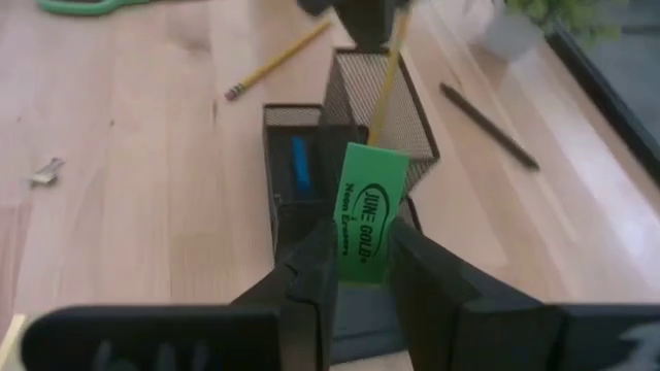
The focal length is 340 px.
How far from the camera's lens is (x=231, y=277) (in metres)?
0.25

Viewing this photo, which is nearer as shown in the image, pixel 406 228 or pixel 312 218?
pixel 406 228

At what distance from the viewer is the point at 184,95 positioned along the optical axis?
0.32m

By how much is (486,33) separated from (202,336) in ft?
1.65

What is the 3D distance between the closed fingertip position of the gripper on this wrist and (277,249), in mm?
164

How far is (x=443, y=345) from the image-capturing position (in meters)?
0.07

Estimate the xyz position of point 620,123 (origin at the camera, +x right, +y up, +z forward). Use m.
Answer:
(0.370, 0.077, 0.418)

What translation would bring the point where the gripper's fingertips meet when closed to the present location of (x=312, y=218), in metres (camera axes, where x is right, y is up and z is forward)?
(-0.021, -0.007, 0.135)

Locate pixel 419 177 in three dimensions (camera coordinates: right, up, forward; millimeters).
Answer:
(62, 5, 225)

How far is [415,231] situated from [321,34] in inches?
14.45

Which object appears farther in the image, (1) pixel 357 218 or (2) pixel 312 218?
(2) pixel 312 218

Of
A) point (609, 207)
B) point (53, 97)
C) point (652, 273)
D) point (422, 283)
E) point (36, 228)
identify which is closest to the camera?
point (422, 283)

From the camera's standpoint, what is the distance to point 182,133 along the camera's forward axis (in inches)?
11.78

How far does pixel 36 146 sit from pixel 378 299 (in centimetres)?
29.9

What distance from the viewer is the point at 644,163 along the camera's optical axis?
0.40 metres

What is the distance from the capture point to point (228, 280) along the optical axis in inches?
9.62

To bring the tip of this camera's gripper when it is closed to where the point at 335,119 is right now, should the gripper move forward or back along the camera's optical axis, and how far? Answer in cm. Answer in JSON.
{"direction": "forward", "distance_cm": 15.7}

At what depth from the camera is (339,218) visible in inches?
3.96

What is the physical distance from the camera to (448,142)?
355mm

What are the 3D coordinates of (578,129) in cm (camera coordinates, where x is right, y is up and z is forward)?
(30.9, 6.8, 40.8)

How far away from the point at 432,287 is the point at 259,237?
212mm

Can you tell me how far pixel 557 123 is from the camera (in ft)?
1.34

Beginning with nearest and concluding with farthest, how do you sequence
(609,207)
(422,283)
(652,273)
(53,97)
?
(422,283) → (53,97) → (652,273) → (609,207)

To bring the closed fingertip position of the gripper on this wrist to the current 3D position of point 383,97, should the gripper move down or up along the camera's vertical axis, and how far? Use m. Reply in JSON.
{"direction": "up", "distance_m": 0.085}

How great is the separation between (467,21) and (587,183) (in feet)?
0.90

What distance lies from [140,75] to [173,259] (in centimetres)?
19.1

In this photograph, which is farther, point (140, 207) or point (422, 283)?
point (140, 207)
